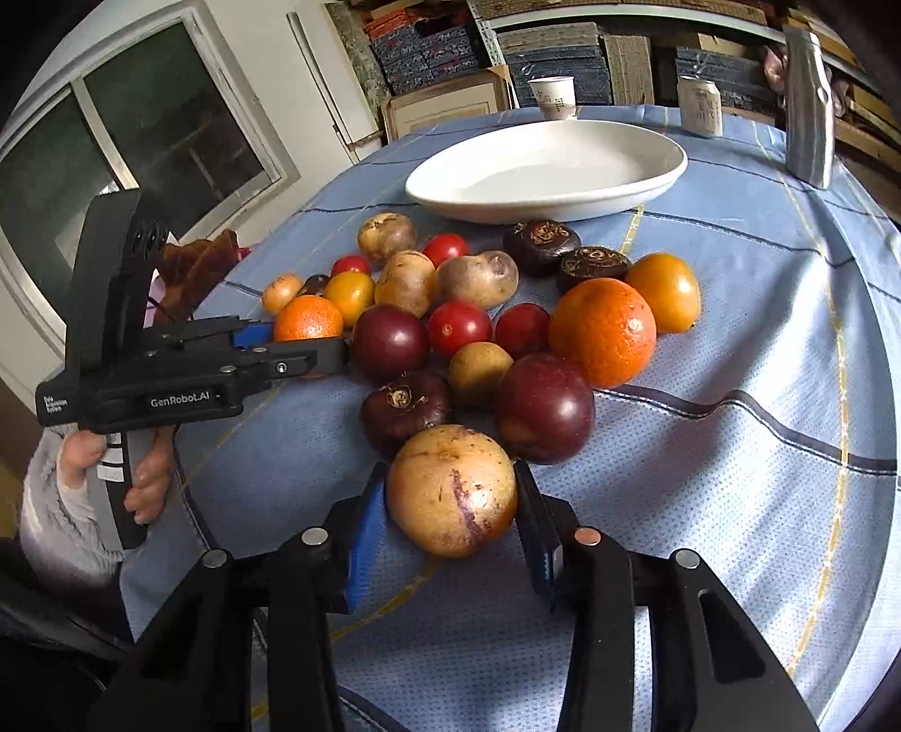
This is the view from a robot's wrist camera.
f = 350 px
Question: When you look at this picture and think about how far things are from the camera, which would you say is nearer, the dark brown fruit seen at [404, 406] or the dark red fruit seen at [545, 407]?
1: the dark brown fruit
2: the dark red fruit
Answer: 2

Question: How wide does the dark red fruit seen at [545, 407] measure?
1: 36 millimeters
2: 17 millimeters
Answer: 1

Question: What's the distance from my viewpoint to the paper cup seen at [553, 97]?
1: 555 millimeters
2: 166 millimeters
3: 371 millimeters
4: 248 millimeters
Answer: 3

